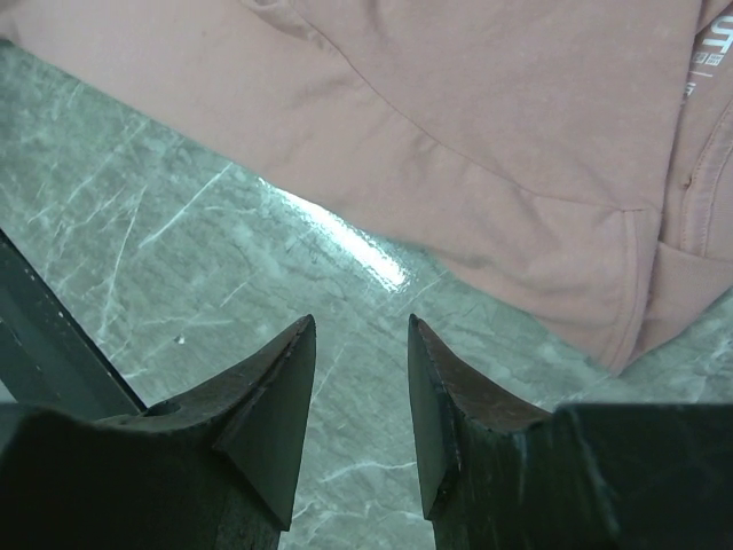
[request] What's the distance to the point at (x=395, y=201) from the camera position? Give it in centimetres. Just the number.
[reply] 25.9
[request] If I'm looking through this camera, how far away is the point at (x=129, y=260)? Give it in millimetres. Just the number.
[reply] 362
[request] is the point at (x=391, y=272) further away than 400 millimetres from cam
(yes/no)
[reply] no
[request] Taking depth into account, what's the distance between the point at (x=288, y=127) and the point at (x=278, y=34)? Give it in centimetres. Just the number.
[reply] 5.9
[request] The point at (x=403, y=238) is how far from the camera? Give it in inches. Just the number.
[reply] 10.2
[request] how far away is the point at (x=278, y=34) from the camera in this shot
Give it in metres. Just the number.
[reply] 0.282
